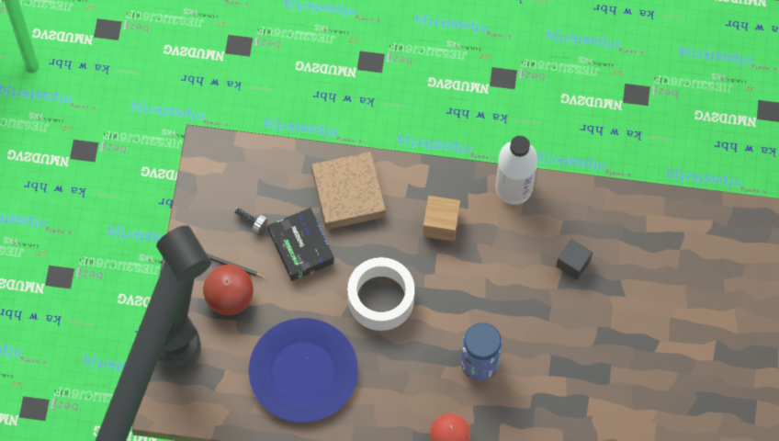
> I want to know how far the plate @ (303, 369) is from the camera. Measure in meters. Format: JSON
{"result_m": 3.73}
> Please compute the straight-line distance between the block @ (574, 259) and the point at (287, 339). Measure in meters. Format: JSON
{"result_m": 0.46}
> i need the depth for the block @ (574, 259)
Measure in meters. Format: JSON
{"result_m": 3.76}
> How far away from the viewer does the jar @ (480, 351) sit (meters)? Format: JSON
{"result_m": 3.62}
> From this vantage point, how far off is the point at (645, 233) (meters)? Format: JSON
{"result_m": 3.82}
